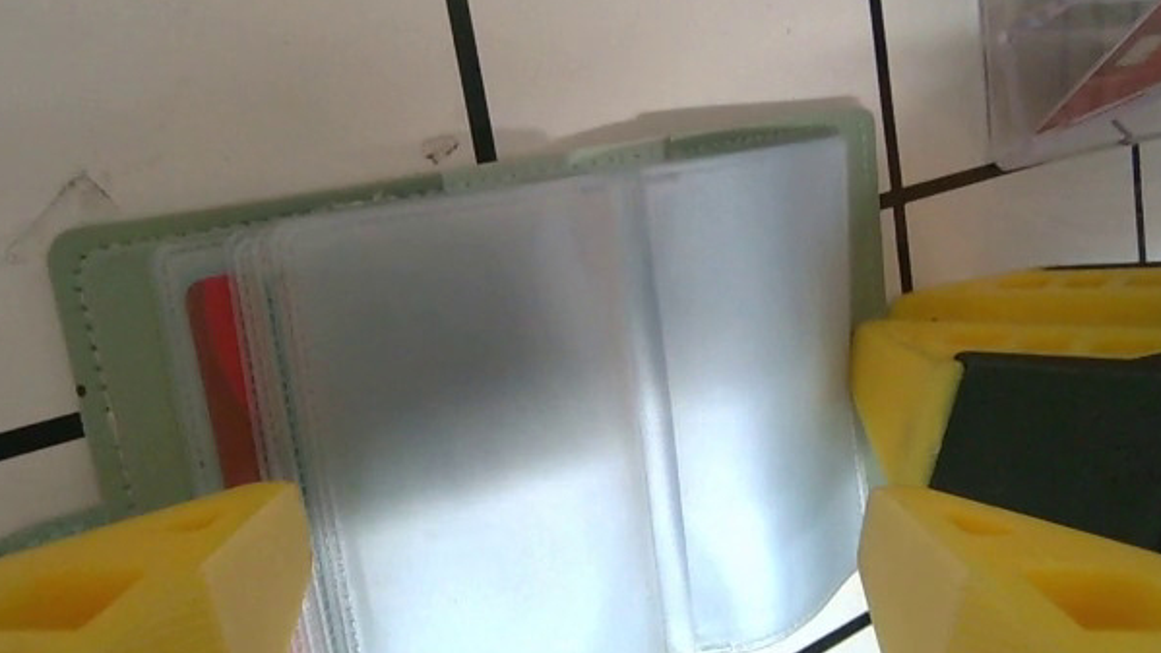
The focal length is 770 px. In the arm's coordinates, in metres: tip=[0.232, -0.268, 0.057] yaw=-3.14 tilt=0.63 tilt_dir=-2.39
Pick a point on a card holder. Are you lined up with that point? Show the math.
Card holder: pixel (539, 353)
Going straight down, the gripper lands at: (485, 444)
Gap right in the picture ≈ 0.009 m
Gap up in the picture ≈ 0.014 m
Picture right, in the arm's axes = (cos(yaw), sin(yaw)) = (cos(-3.14), sin(-3.14)) = (-1.000, -0.002)
Picture up, in the arm's axes = (-sin(yaw), cos(yaw)) = (0.002, -1.000)
Move = gap right * picture right + gap up * picture up = 0.009 * (-1.000, -0.002) + 0.014 * (0.002, -1.000) = (-0.009, -0.014) m
New position = tip + move = (0.232, -0.268) + (-0.009, -0.014) = (0.223, -0.282) m
Distance to move = sqrt((-0.009)^2 + (-0.014)^2) = 0.017 m
Lined up (within 0.02 m)? 0.017 < 0.02, so yes
